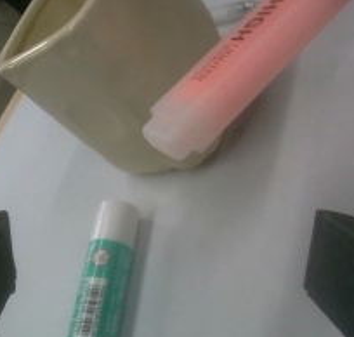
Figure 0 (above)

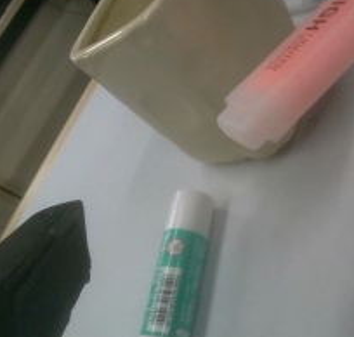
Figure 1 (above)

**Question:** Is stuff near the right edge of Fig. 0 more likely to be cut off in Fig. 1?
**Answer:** yes

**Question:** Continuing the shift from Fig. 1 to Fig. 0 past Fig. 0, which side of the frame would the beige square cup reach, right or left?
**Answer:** left

